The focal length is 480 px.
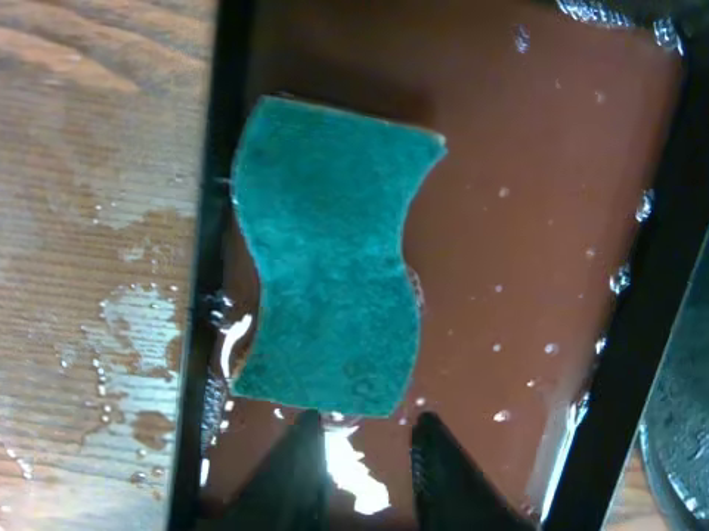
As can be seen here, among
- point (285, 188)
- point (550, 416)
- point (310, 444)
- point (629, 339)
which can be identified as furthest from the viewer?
point (550, 416)

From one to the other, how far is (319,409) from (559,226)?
0.423 feet

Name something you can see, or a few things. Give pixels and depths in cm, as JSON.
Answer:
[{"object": "dark-brown rectangular tray", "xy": [528, 221], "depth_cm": 20.7}, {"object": "green sponge", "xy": [334, 273], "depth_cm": 18.1}]

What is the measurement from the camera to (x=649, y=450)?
237mm

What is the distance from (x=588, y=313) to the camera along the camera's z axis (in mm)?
217

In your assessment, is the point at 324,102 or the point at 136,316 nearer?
the point at 324,102

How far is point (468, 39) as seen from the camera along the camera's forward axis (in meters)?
0.187

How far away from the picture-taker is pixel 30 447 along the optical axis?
0.728 feet

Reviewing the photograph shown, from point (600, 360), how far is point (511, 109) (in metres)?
0.123

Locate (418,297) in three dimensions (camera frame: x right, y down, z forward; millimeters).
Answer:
(28, 14, 206)

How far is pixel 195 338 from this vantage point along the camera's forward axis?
7.10 inches

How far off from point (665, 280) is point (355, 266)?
5.01 inches

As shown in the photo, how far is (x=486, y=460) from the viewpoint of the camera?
0.235 metres

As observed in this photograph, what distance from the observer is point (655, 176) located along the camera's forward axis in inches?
7.96

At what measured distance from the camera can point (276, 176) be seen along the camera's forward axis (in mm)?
172

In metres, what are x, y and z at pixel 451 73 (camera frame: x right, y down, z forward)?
(0.039, -0.077, 0.190)

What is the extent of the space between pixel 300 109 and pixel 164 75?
62 mm

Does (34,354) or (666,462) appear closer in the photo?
(34,354)
